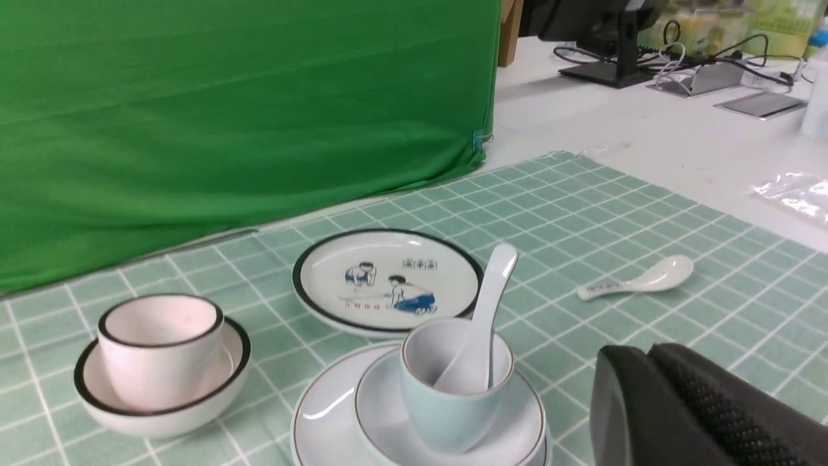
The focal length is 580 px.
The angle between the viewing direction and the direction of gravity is 61 degrees.
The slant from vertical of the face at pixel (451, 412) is 13 degrees.
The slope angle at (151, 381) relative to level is 88 degrees.
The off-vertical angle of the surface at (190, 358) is 4 degrees.
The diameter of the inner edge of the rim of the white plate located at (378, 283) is 6.9 inches.
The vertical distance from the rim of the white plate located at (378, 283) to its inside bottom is 0.7 inches.
